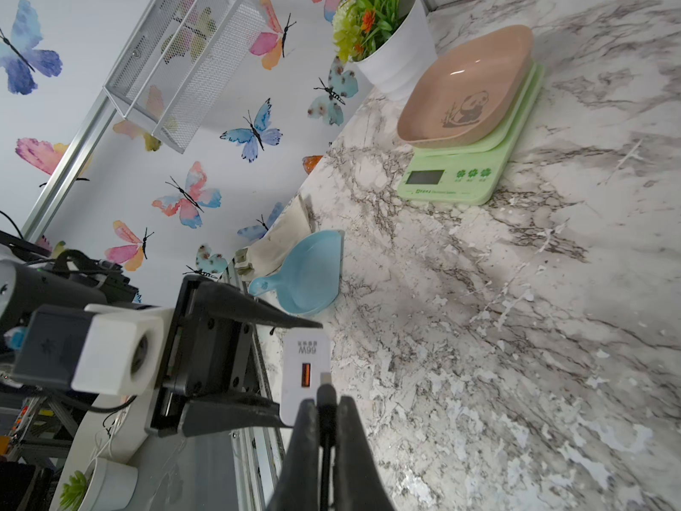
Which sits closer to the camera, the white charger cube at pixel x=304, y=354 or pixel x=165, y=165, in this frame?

white charger cube at pixel x=304, y=354

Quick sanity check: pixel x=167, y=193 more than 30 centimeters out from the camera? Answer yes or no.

Yes

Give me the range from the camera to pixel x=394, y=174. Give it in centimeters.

47.1

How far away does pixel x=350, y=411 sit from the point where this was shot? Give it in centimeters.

8.7

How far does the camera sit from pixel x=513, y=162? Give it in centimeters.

34.1

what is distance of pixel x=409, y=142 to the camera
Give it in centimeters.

36.6

